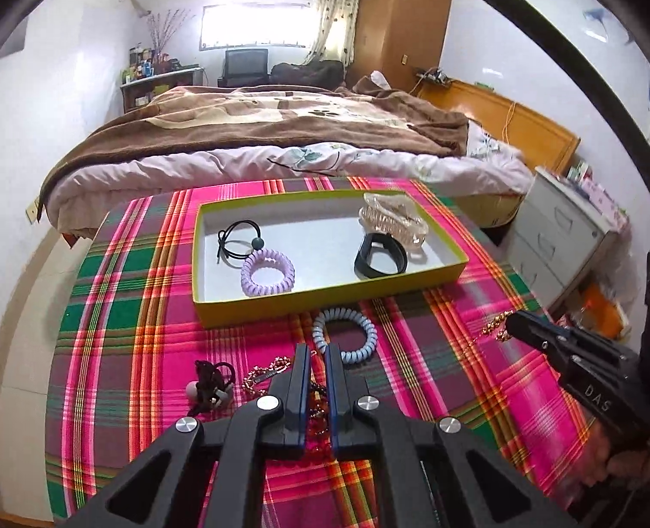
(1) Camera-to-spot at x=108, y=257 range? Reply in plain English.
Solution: Roughly 241 mm from the viewpoint.
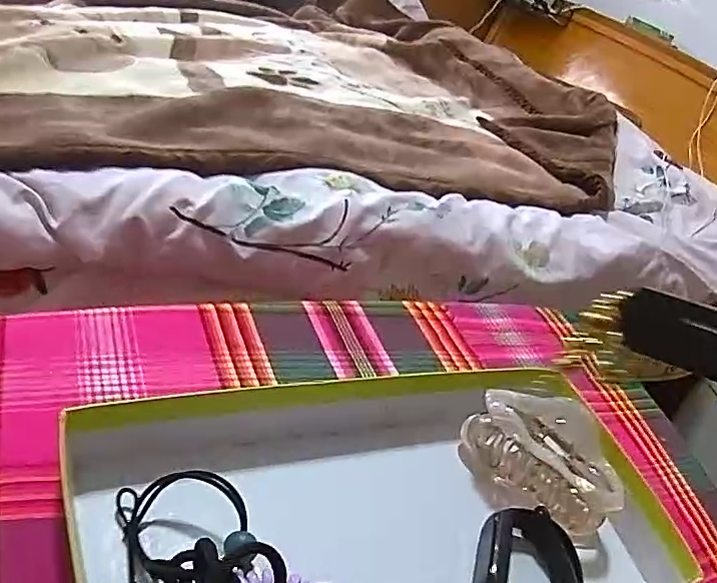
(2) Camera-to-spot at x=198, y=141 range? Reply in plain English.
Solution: Roughly 704 mm from the viewpoint.
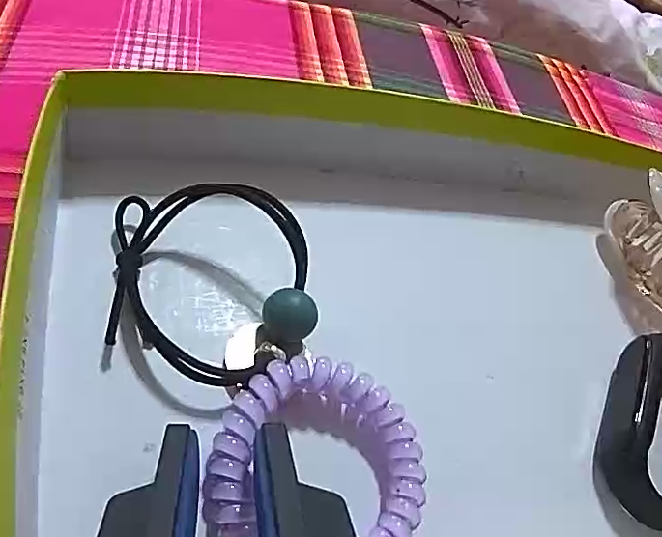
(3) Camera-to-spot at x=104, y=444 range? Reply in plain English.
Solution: Roughly 121 mm from the viewpoint.
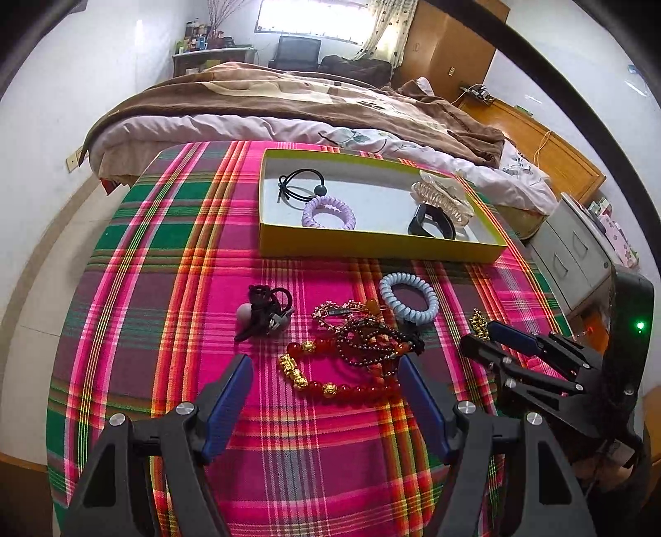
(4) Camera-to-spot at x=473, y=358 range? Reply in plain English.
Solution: Roughly 173 mm from the viewpoint.
